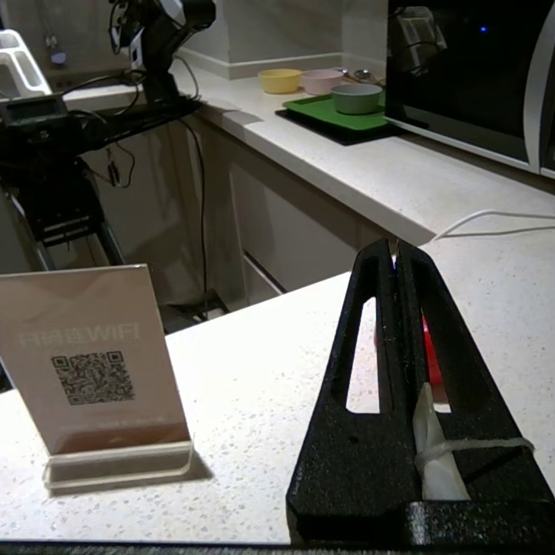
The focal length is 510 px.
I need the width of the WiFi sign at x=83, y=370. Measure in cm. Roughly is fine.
About 10 cm, judging by the image.

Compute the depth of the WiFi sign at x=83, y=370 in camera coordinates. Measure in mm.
The camera is 324 mm from the WiFi sign at x=83, y=370.

